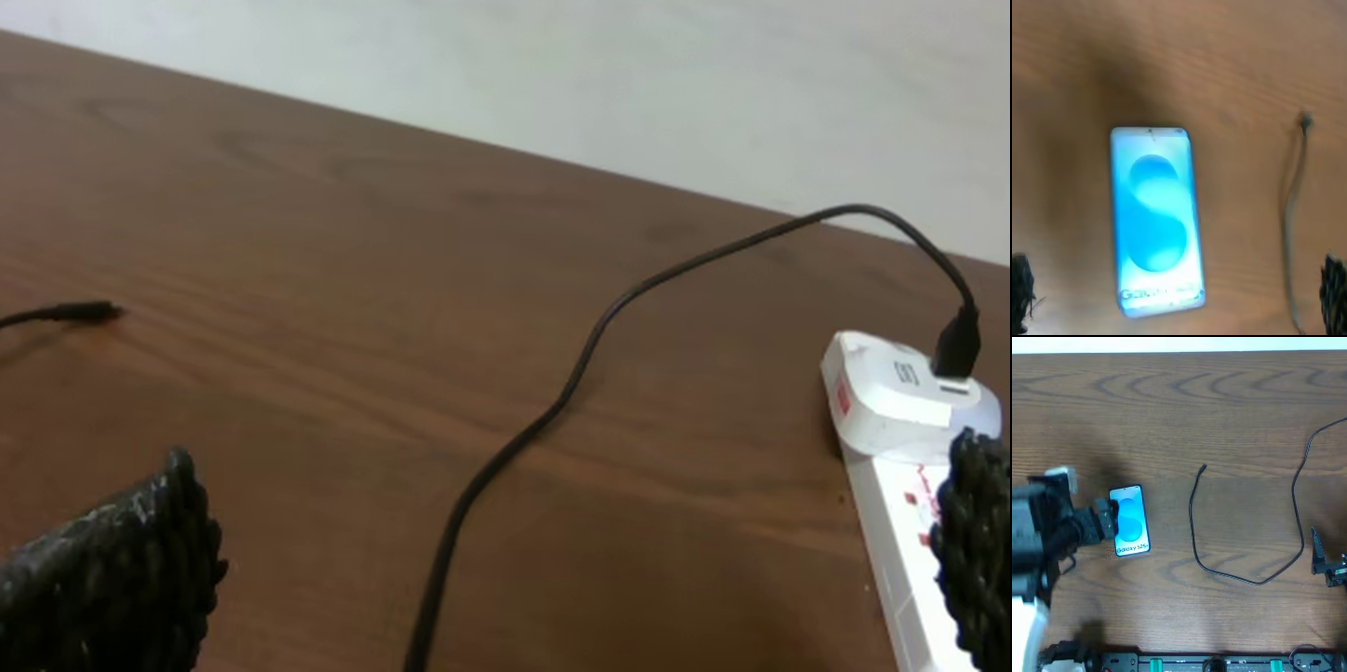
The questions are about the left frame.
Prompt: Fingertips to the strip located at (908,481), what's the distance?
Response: Approx. 10.8 inches.

